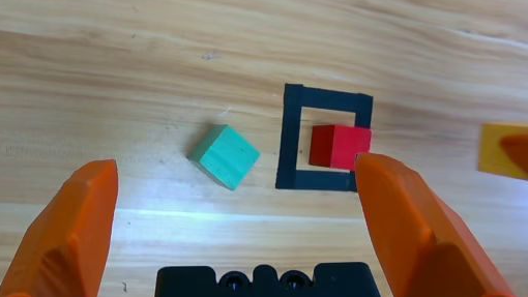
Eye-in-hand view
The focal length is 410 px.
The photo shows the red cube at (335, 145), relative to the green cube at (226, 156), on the right.
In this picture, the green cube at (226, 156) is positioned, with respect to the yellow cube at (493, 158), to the left.
